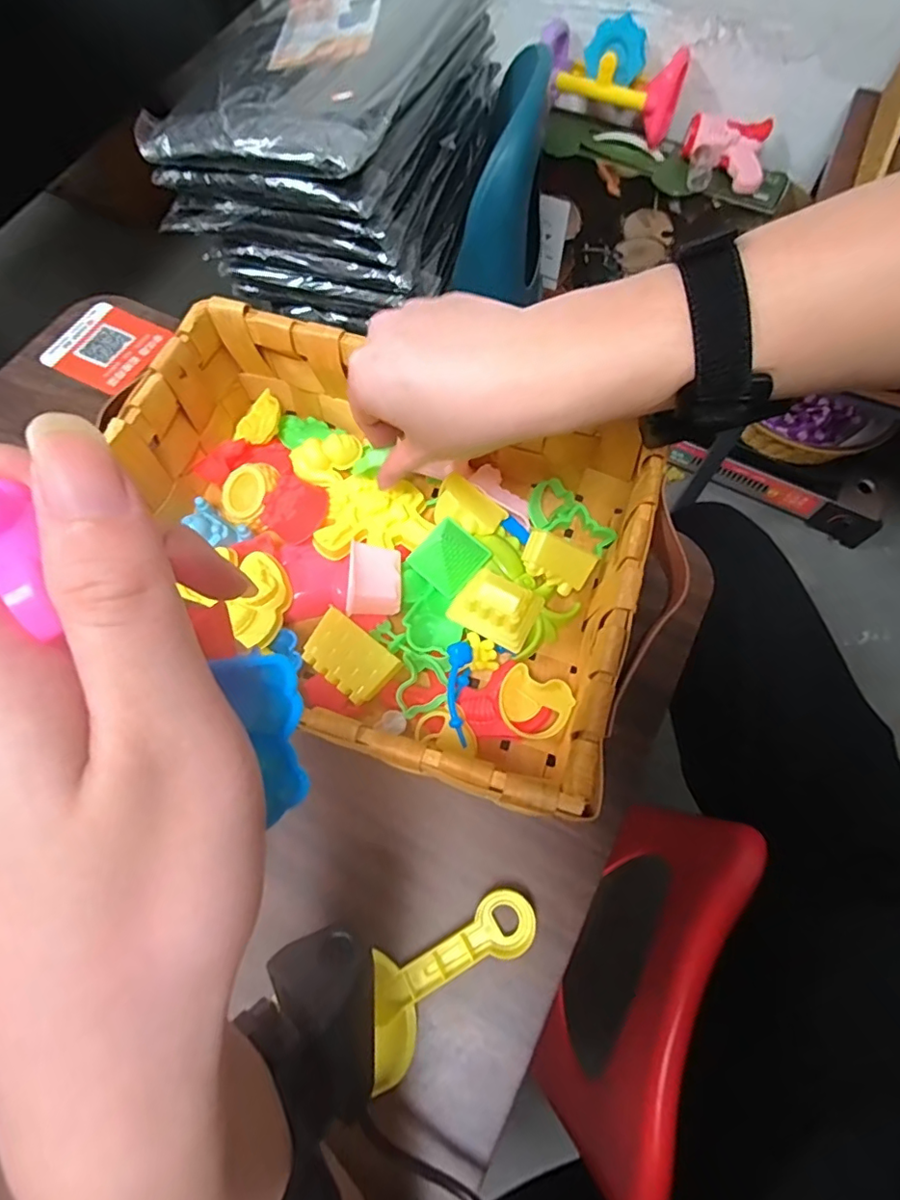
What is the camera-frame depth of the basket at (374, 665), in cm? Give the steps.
Edges: (111, 446), (661, 623)
Actual span across the line of sight ≈ 36.6 cm
Apparent span = √((661 - 111)² + (623 - 446)²) = 578 px
Focal length ≈ 550 px
Distance = focal length · actual span / apparent span = 550 · 36.6 / 578 = 34.8 cm
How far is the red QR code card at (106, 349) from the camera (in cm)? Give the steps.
Edges: (39, 359), (172, 333)
Actual span across the line of sight ≈ 11.8 cm
Apparent span = √((172 - 39)² + (359 - 333)²) = 136 px
Distance = focal length · actual span / apparent span = 550 · 11.8 / 136 = 47.7 cm
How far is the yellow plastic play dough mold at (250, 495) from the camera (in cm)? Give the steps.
Edges: (265, 463), (233, 524)
Actual span across the line of sight ≈ 4.9 cm
Apparent span = √((265 - 233)² + (524 - 463)²) = 69 px
Distance = focal length · actual span / apparent span = 550 · 4.9 / 69 = 39.1 cm
